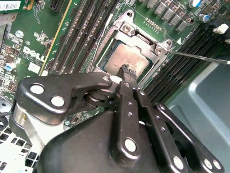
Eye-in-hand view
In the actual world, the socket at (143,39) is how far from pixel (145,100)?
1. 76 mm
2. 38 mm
1. 76 mm

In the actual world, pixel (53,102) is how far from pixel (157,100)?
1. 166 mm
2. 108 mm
1. 166 mm

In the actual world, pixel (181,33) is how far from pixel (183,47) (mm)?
18 mm

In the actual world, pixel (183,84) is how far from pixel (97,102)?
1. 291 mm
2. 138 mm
2. 138 mm

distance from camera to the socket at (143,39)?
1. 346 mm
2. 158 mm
2. 158 mm

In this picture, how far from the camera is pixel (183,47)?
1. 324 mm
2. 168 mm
2. 168 mm

